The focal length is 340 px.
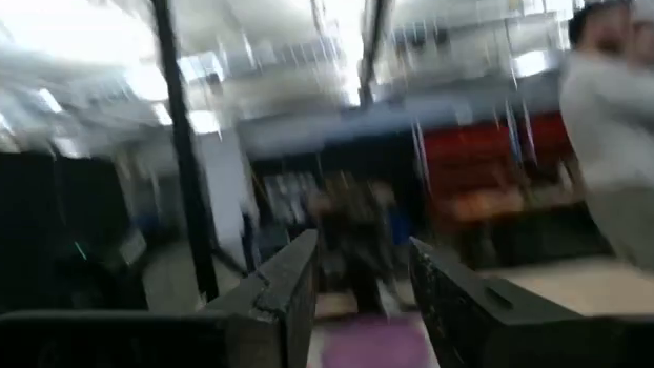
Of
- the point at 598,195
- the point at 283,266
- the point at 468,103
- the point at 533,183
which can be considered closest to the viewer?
the point at 283,266

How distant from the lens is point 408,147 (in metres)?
4.050

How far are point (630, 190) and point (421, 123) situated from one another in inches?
113.87

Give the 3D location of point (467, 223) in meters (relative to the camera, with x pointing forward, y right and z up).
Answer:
(2.997, 1.230, -0.346)

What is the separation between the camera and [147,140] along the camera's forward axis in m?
3.912

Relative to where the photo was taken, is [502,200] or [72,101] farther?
[72,101]

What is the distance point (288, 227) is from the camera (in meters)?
2.732

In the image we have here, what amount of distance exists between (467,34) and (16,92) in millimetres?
4851

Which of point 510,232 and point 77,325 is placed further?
point 510,232

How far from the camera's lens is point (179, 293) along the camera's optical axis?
12.351 ft

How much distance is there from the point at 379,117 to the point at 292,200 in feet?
6.015

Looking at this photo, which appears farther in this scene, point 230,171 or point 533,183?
point 230,171

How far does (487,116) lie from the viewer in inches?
154.24

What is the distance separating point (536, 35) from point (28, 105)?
18.091 ft

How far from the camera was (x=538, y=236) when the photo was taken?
2931mm

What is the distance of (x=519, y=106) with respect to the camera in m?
3.870

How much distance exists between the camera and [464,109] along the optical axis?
155.86 inches

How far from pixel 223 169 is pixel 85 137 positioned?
1548 mm

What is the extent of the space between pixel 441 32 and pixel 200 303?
157.27 inches

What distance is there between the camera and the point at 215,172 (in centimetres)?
446.6

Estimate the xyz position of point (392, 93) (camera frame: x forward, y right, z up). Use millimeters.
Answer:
(4082, 783, 1083)

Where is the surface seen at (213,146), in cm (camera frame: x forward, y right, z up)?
(447.1, -148.0, 48.8)

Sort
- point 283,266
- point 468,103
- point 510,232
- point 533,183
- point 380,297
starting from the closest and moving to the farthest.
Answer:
1. point 283,266
2. point 380,297
3. point 510,232
4. point 533,183
5. point 468,103
